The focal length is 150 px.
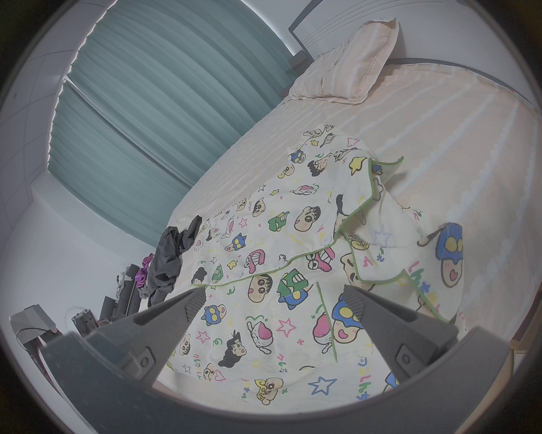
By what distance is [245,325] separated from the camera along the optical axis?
0.19 meters

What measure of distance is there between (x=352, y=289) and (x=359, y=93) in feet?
1.73

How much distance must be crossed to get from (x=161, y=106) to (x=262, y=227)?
1.67 m

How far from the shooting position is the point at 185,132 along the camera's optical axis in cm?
123.5

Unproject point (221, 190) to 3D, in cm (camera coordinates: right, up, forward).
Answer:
(-21.7, 11.9, 61.7)

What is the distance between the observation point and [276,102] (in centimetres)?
125.0

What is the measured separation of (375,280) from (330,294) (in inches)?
2.46

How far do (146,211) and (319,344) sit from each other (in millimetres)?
2487

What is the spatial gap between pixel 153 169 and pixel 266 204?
5.985 feet

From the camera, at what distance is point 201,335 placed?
0.21 m

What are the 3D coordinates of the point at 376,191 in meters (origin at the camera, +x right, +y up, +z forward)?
(0.102, 0.024, 0.121)

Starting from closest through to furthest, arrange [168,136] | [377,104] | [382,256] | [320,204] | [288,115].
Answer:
1. [382,256]
2. [320,204]
3. [377,104]
4. [288,115]
5. [168,136]

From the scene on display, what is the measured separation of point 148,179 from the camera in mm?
1453

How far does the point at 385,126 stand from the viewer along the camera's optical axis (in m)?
0.21

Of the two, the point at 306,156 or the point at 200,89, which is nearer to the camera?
the point at 306,156

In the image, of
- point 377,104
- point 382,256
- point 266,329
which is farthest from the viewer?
point 377,104

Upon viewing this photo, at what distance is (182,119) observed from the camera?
45.08 inches

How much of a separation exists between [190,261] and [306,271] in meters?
0.42

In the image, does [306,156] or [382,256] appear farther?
[306,156]

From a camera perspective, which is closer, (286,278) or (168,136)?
(286,278)

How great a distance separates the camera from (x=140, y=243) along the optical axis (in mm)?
1987

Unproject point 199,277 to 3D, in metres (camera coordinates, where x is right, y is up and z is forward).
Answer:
(-0.163, -0.137, 0.298)

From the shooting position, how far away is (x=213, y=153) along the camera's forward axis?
1451mm
